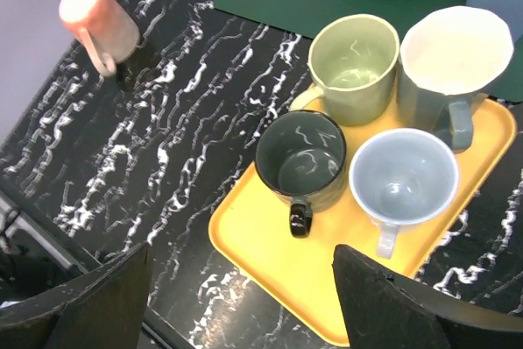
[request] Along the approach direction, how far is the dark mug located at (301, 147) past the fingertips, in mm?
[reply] Approx. 232mm.
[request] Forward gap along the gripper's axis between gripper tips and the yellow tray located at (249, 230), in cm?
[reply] It's 16.7cm.
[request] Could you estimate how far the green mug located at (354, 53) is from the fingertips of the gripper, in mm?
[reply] roughly 318mm
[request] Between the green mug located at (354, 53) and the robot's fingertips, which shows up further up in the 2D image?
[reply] The green mug located at (354, 53) is further up in the 2D image.
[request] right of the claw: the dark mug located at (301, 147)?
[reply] yes
